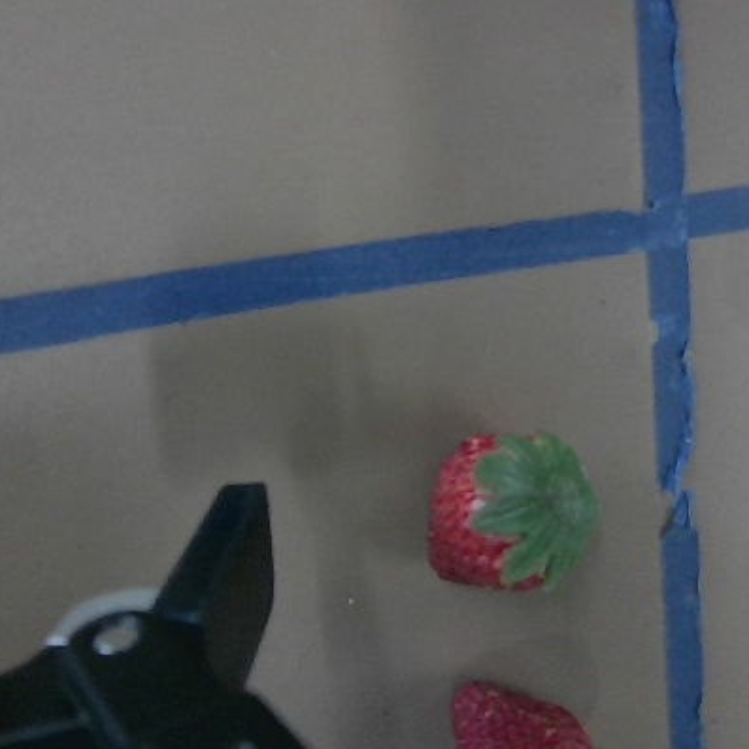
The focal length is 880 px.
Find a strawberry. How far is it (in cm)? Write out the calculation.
Pixel: (515, 504)
Edge pixels: (431, 511), (597, 511)
Apparent size = 597 − 431 = 166 px
Physical size ≈ 3.2 cm
Distance = focal length × physical size ÷ apparent size = 880 × 3.2 ÷ 166 = 17.0 cm
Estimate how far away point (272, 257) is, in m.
0.168
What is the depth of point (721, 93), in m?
0.187
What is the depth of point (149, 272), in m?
0.163
